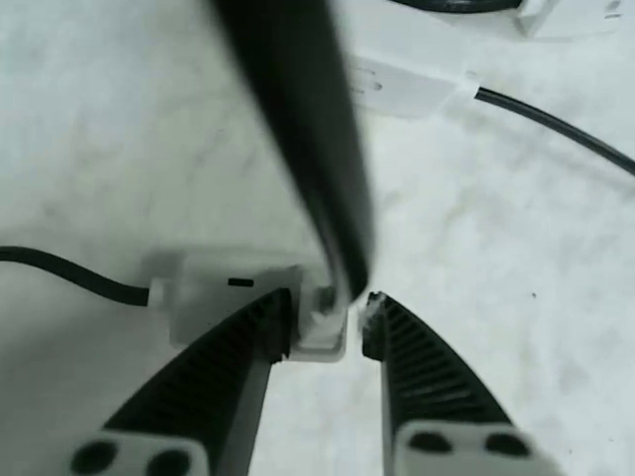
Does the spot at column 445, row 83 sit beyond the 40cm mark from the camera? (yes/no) no
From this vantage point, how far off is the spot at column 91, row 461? approximately 7.1cm
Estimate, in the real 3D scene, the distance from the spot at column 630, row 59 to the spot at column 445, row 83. approximately 7.8cm
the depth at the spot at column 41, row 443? approximately 13.1cm
